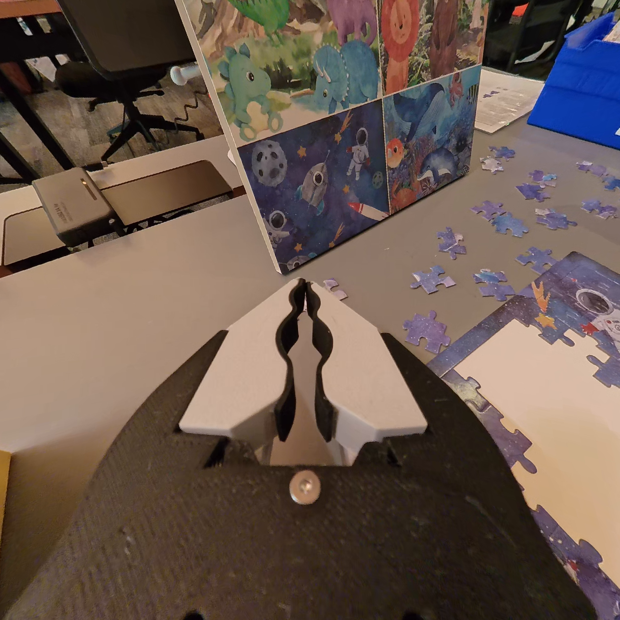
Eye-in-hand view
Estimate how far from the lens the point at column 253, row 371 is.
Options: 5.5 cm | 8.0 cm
8.0 cm
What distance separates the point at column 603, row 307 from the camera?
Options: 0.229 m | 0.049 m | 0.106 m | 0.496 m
0.229 m
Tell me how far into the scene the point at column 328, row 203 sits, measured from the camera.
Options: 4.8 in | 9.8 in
9.8 in
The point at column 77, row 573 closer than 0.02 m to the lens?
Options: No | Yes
No
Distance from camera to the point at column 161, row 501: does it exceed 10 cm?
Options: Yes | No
No
